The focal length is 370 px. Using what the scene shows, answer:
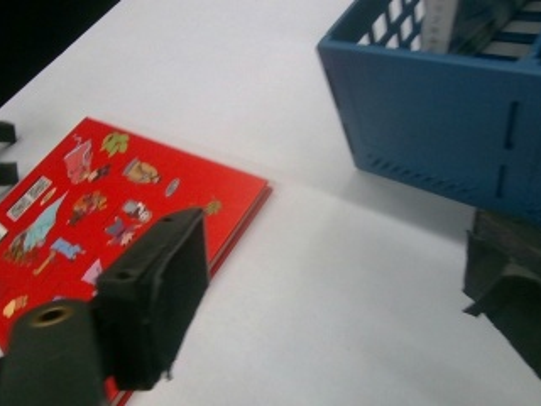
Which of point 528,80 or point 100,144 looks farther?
point 100,144

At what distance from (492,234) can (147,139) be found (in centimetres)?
28.7

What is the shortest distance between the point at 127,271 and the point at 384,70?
126 millimetres

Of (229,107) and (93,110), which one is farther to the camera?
(93,110)

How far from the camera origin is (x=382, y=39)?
196 millimetres

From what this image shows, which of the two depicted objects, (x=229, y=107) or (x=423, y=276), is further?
(x=229, y=107)

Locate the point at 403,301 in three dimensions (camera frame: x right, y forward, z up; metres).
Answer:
(0.065, 0.174, -0.048)

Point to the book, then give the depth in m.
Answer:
[95, 210], 0.290 m

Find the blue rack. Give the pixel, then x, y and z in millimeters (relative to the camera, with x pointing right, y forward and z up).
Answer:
[494, 127], at (86, 134, 29)

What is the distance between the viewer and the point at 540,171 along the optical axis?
0.137 meters

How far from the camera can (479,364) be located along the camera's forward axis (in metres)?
0.148

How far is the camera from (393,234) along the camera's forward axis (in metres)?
0.194

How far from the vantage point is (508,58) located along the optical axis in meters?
0.225

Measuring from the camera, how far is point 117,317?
0.067 m

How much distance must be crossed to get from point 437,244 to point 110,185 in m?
0.244

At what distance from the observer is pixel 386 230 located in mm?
197

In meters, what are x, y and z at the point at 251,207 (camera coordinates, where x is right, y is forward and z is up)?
(-0.012, 0.234, -0.003)

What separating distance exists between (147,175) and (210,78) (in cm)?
12.2

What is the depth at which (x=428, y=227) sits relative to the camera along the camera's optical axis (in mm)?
189
